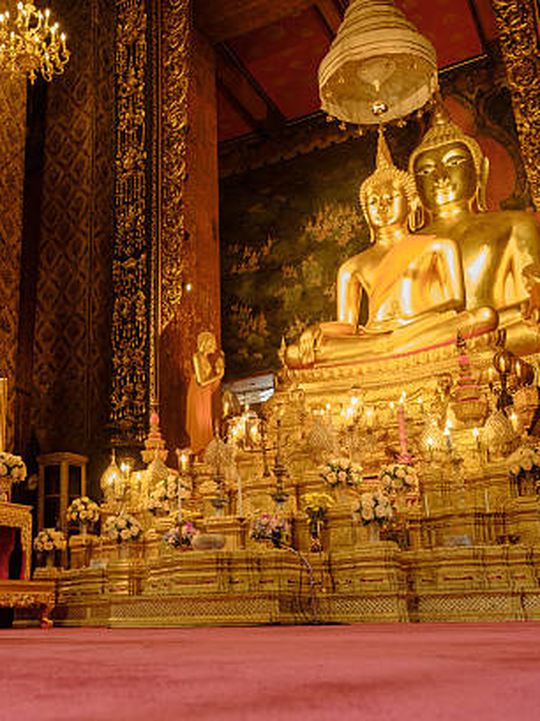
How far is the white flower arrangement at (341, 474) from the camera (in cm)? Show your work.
Edge pixels: (320, 474), (361, 473)
Physical span ≈ 27.4 cm
Apparent span = sqrt((361 - 320)^2 + (474 - 473)^2) = 41 px
Focal length ≈ 790 px
Depth = focal length * physical span / apparent span = 790 * 27.4 / 41 = 528.0 cm
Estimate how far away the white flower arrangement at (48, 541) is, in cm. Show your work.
Edge pixels: (33, 542), (66, 542)
Physical span ≈ 25.7 cm
Apparent span = 66 - 33 = 33 px
Depth = focal length * physical span / apparent span = 790 * 25.7 / 33 = 615.2 cm
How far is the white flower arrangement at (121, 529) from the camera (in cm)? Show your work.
Edge pixels: (103, 531), (143, 531)
Physical span ≈ 27.8 cm
Apparent span = 143 - 103 = 40 px
Depth = focal length * physical span / apparent span = 790 * 27.8 / 40 = 549.0 cm
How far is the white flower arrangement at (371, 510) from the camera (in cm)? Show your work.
Edge pixels: (353, 508), (394, 508)
Physical span ≈ 24.7 cm
Apparent span = 394 - 353 = 41 px
Depth = focal length * physical span / apparent span = 790 * 24.7 / 41 = 475.9 cm
